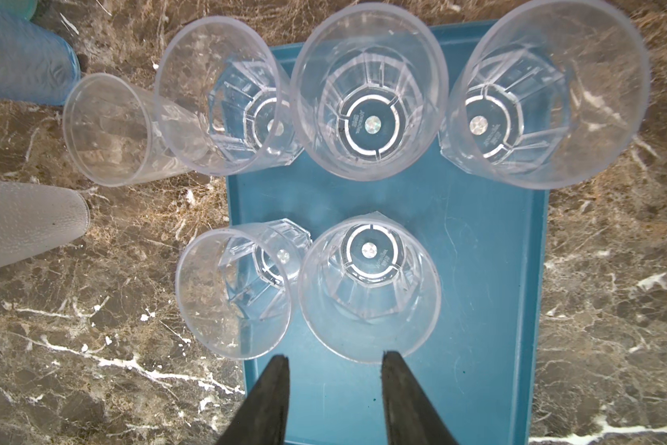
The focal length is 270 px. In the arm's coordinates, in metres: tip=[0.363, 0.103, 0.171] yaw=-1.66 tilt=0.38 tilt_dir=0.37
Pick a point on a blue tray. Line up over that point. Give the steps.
Blue tray: pixel (478, 221)
Where the gripper would land: (365, 252)
Gap right in the image ≈ 0.095 m
Gap up in the image ≈ 0.031 m
Image right, in the arm's axes = (cos(yaw), sin(yaw)) = (cos(-1.66), sin(-1.66)) = (-0.089, -0.996)
Image up, in the arm's axes = (-sin(yaw), cos(yaw)) = (0.996, -0.089)
Move = gap right * image right + gap up * image up = 0.095 * (-0.089, -0.996) + 0.031 * (0.996, -0.089) = (0.022, -0.097) m
New position = tip + move = (0.363, 0.103) + (0.022, -0.097) = (0.385, 0.006) m
Distance to move = sqrt(0.022^2 + (-0.097)^2) = 0.099 m
Already lined up (within 0.02 m)? 0.099 >= 0.02, so no
